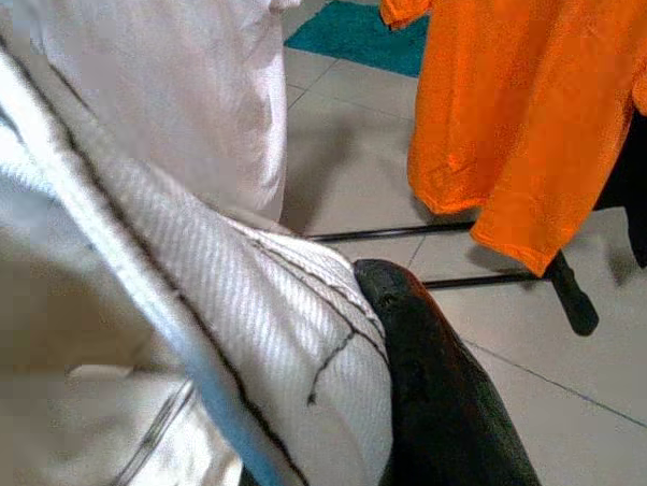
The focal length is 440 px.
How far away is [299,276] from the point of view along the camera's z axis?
67 mm

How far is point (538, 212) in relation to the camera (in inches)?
23.26

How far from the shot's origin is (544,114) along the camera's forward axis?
49.8 cm

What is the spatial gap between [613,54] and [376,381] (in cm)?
49.8

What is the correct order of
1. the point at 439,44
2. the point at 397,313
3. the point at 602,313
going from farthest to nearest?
the point at 602,313 > the point at 439,44 > the point at 397,313

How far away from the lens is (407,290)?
0.252 ft

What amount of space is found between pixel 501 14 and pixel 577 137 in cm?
16.6

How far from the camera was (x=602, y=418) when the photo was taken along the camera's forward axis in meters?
0.671

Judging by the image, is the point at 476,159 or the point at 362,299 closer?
the point at 362,299

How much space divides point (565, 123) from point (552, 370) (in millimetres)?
427

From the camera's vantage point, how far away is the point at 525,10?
0.479 meters

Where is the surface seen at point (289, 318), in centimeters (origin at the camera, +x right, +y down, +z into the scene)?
(-0.5, 1.1, 6.2)

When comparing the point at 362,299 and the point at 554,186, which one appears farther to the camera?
the point at 554,186

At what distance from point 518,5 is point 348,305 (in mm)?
540

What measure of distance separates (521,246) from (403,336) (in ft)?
2.161

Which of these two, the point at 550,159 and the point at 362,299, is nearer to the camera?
the point at 362,299

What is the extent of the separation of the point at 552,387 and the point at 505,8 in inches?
22.45

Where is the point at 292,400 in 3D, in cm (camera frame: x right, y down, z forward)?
(-0.4, 2.2, 6.0)

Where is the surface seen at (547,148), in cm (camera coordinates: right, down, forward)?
(27.0, -11.4, 52.1)

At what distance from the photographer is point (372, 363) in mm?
62

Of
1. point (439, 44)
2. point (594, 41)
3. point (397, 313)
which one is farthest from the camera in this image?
point (439, 44)

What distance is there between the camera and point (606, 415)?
0.672 metres

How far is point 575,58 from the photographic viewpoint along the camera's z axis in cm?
44.4
